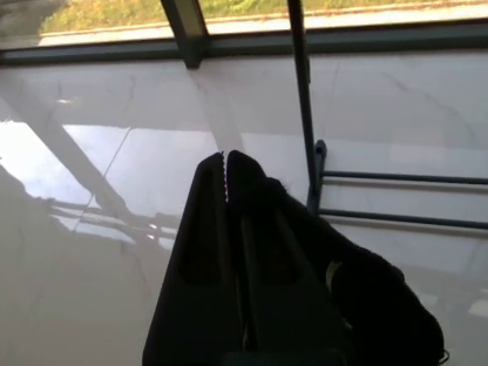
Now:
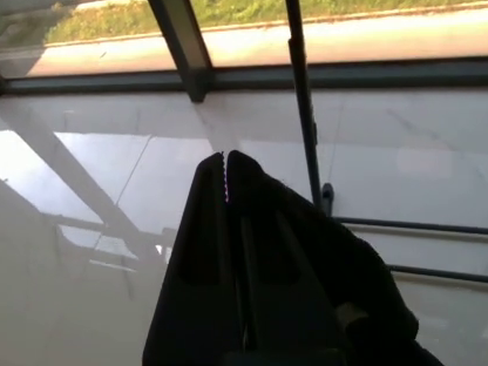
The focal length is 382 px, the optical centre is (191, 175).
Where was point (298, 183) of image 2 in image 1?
[292, 141]
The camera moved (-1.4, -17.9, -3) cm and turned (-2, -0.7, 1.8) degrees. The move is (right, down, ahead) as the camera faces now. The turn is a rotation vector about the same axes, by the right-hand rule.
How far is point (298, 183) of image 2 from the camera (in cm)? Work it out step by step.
Match in image 1: (292, 141)
Lens distortion: small
With the camera's turn undone = (292, 141) rotated by (2, 0.7, -1.8) degrees = (296, 124)
Parallax in y = 124 − 183 = -59 px
Pixels from centre = 124 − 175 = -51 px
Depth = (focal length × move down − pixels from centre × move ahead) / parallax = (382 × (-17.9) − (-51) × (-3)) / (-59) = (-6837.8 − 153) / (-59) = -6990.8 / (-59) = 118.5 cm
